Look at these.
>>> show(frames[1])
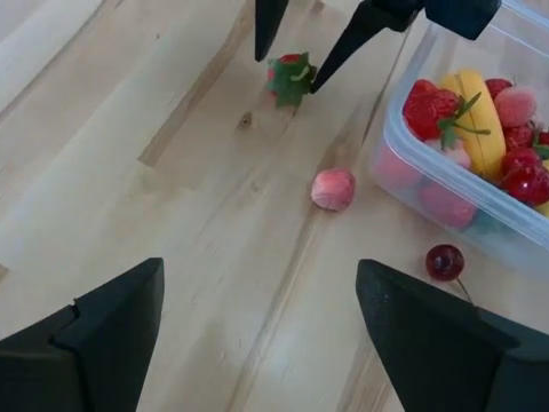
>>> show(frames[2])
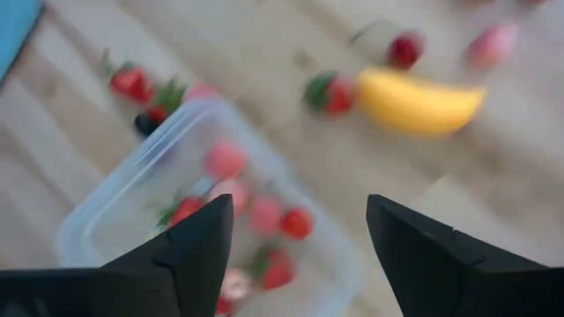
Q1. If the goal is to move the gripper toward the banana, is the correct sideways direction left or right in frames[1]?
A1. Right.

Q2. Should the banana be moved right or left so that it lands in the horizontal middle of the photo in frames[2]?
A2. Left.

